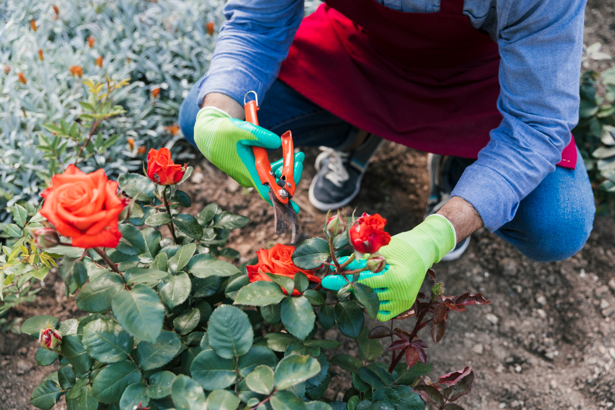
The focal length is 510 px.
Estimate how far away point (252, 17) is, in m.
0.804
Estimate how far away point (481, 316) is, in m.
0.912
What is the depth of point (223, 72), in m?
0.778
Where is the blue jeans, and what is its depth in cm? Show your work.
Pixel: (532, 218)
Edge pixels: (194, 89), (591, 227)
Size in pixels = sqrt((591 - 194)^2 + (227 - 89)^2) = 420 px
True size: about 65.4 cm
Depth = focal length * true size / size in pixels = 510 * 65.4 / 420 = 79.4 cm
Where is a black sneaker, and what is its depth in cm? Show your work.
Pixel: (444, 189)
Edge pixels: (443, 156), (451, 259)
Size in pixels = sqrt((451 - 443)^2 + (259 - 156)^2) = 103 px
True size: about 20.3 cm
Depth = focal length * true size / size in pixels = 510 * 20.3 / 103 = 100.5 cm
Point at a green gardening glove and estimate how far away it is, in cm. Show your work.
Pixel: (403, 265)
Edge pixels: (333, 289), (452, 225)
Size in pixels = sqrt((452 - 333)^2 + (289 - 225)^2) = 135 px
True size: about 16.4 cm
Depth = focal length * true size / size in pixels = 510 * 16.4 / 135 = 62.0 cm
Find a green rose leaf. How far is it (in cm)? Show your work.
Pixel: (140, 312)
Edge pixels: (124, 290), (157, 337)
Size in pixels = sqrt((157 - 124)^2 + (337 - 290)^2) = 57 px
True size: about 5.4 cm
Depth = focal length * true size / size in pixels = 510 * 5.4 / 57 = 48.3 cm
